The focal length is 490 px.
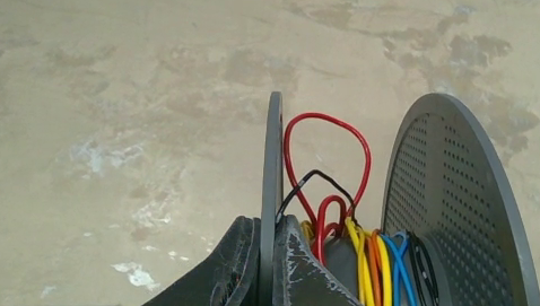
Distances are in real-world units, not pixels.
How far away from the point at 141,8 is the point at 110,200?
0.21 m

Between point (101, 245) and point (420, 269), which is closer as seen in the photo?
point (420, 269)

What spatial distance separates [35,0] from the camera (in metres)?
0.53

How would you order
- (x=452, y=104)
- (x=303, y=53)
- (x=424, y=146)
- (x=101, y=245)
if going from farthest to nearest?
(x=303, y=53) > (x=101, y=245) > (x=424, y=146) > (x=452, y=104)

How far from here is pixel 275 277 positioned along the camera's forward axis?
0.10 meters

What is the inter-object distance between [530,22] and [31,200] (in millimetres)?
507

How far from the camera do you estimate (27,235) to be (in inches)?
16.39

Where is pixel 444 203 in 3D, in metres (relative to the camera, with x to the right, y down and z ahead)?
(0.061, 0.018, 0.167)

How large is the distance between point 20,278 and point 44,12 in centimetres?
27.9

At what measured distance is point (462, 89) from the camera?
1.476ft

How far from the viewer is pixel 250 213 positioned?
1.349 ft

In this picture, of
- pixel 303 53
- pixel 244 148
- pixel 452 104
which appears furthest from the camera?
pixel 303 53

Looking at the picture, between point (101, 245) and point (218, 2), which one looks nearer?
point (101, 245)

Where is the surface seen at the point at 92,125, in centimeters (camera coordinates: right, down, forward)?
(-16.4, -2.5, 45.8)

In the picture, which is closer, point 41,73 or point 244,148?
point 244,148

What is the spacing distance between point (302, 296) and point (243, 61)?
41.1 centimetres

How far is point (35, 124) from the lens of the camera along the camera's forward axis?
1.518 ft

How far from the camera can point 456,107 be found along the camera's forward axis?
16.0 cm

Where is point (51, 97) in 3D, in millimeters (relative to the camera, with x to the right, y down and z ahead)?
(-209, -53, 474)

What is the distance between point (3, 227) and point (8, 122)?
0.10 metres

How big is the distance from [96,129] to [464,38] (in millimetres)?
368

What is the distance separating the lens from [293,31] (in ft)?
1.61

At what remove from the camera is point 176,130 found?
45.0 centimetres
